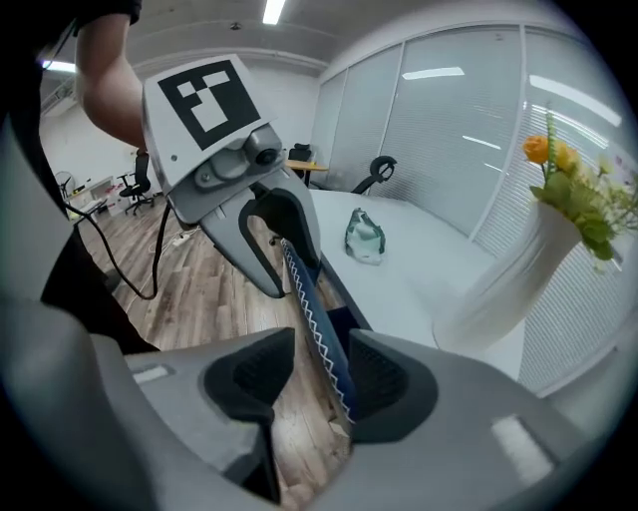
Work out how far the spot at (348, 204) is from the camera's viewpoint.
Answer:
0.67 meters
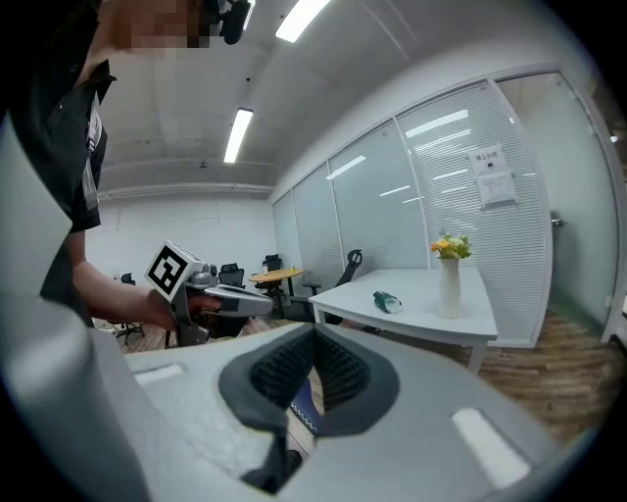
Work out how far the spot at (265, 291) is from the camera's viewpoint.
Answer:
3.42 meters
